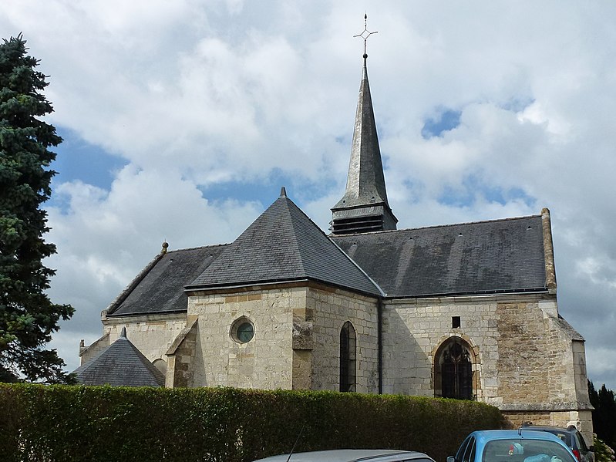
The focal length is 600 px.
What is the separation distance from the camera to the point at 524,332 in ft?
62.1

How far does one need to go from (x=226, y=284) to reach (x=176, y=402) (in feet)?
25.7

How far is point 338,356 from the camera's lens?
17.8 m

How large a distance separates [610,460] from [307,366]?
10.2 m

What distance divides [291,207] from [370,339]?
204 inches

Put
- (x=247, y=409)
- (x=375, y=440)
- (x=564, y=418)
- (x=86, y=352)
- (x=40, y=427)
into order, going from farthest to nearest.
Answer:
(x=86, y=352)
(x=564, y=418)
(x=375, y=440)
(x=247, y=409)
(x=40, y=427)

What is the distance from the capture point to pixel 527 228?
21.9m

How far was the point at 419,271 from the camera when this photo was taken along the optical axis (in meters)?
21.5

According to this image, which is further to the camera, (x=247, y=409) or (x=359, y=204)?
(x=359, y=204)

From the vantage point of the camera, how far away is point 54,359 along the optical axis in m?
13.1

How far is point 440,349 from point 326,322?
4637 mm

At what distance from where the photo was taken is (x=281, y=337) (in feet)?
55.6

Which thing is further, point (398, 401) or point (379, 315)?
point (379, 315)

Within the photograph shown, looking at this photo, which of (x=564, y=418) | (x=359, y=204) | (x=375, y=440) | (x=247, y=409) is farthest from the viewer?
(x=359, y=204)

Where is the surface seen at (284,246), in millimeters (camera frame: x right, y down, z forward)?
(-739, 477, 18641)

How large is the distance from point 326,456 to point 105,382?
1370 cm

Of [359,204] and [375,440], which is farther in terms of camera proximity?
[359,204]

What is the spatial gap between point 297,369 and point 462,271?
7.58 meters

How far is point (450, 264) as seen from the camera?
839 inches

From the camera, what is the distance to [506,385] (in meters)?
18.8

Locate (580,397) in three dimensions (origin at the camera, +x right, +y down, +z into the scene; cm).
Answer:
(800, 488, 1769)

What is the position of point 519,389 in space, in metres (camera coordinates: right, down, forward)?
(6.52, 4.90, 18.61)

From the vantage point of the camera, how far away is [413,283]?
68.5 feet
